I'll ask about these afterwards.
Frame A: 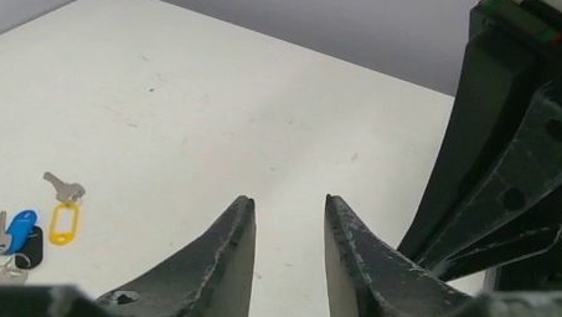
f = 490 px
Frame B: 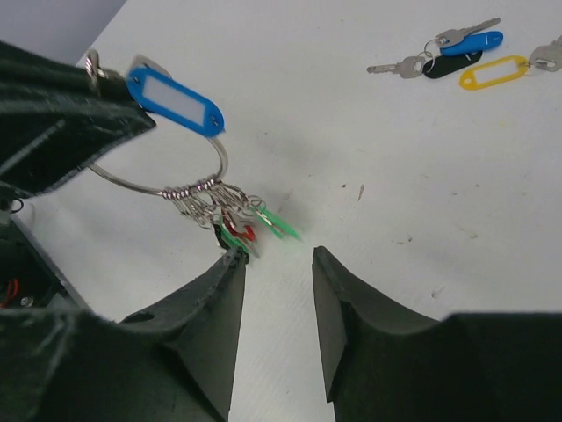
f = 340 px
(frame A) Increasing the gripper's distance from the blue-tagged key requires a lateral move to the right.
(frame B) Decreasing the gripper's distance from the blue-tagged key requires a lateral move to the left.
